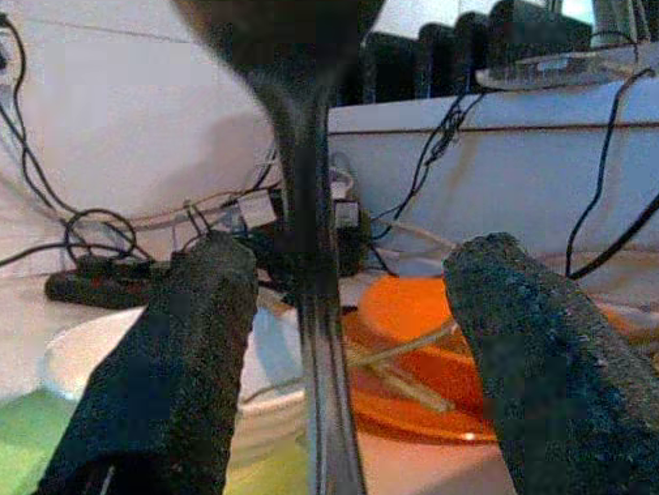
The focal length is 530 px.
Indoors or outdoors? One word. Indoors
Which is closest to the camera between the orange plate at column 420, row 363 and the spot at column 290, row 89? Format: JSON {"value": "spot at column 290, row 89"}
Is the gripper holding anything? No, there is nothing gripped between its two dark fingers.
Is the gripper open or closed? The gripper is open.
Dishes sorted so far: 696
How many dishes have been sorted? So far, 696 dishes have been sorted.
